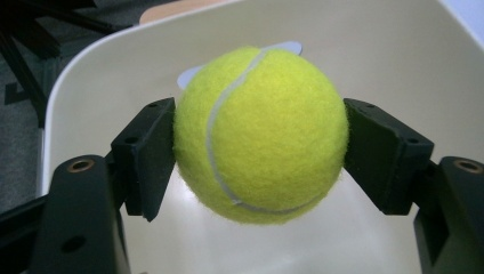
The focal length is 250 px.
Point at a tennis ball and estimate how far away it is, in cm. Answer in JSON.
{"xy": [259, 134], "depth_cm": 8.4}
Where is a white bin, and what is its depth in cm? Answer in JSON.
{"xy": [400, 51], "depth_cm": 13.5}
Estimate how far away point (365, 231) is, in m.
0.207
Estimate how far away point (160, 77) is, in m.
0.146
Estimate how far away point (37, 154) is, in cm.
94.0
